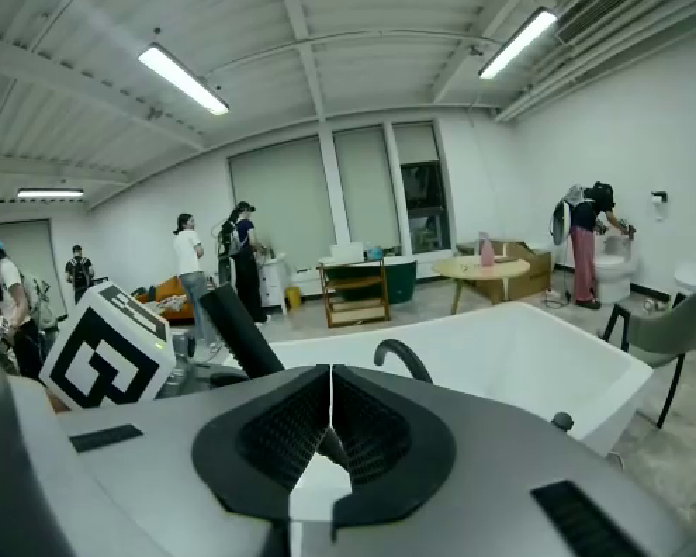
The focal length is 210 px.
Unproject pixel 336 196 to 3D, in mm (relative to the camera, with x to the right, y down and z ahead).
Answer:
(-156, -1172, 2894)

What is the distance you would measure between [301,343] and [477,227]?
3.192m

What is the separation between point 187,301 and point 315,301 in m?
1.865

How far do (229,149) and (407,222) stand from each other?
2.983 metres

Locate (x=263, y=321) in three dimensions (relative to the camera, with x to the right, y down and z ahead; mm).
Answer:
(-1065, 557, 2582)

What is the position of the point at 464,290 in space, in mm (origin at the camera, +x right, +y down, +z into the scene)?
(1539, 175, 2643)

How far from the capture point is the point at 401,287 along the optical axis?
100.87 inches

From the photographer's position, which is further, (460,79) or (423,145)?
(423,145)

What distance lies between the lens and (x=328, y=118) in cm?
265.1

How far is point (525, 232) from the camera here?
294.2cm

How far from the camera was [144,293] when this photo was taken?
3067 mm

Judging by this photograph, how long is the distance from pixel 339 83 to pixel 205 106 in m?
1.589

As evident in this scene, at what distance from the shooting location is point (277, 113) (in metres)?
2.403

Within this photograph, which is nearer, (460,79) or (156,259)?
(460,79)

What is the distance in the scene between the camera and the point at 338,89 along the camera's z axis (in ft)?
6.949

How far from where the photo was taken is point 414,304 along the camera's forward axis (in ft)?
8.455

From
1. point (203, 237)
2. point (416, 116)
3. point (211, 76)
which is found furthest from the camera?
point (203, 237)

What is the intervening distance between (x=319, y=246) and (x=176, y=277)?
99.95 inches

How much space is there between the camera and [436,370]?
3.092 ft

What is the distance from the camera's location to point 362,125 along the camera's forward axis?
2.709m

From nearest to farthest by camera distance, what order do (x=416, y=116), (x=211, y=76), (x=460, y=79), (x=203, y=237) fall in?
(x=211, y=76), (x=460, y=79), (x=416, y=116), (x=203, y=237)

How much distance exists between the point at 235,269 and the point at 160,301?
1753 millimetres

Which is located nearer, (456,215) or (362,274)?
(362,274)
